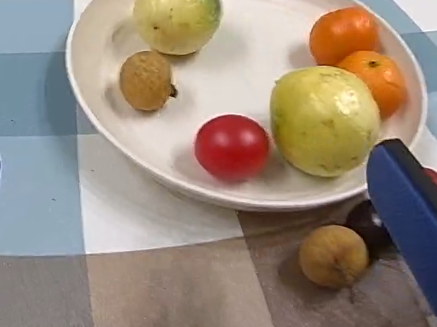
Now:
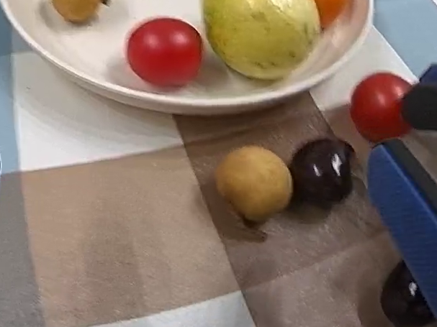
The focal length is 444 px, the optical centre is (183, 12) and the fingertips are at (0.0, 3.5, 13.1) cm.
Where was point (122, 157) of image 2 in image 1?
[184, 247]
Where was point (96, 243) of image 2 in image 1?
out of view
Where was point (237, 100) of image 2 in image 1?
[301, 201]
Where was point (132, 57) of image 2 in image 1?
[201, 152]
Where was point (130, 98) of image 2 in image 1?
[198, 194]
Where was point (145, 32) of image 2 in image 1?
[215, 129]
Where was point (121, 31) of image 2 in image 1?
[190, 125]
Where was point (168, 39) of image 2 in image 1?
[237, 138]
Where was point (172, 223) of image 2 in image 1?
[230, 312]
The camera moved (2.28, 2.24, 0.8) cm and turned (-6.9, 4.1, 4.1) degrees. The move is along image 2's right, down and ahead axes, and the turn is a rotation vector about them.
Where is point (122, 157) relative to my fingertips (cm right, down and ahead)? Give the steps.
Match in image 1: (184, 247)
Lens distortion: too large to triangulate
Depth ≈ 20.2 cm
Right of the camera ≈ -2.9 cm
Down from the camera ≈ 6.9 cm
Offset = (right, down, depth) − fingertips = (-2.9, 6.9, 20.2) − (0.0, 3.5, 13.1) = (-2.9, 3.4, 7.1) cm
Would the fingertips close on that exact spot? no
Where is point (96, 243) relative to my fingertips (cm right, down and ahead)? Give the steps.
Match in image 1: out of view, so can't triangulate
Depth ≈ 16.7 cm
Right of the camera ≈ -3.7 cm
Down from the camera ≈ 9.8 cm
Offset = (right, down, depth) − fingertips = (-3.7, 9.8, 16.7) − (0.0, 3.5, 13.1) = (-3.7, 6.3, 3.6) cm
Would the fingertips close on that exact spot? no
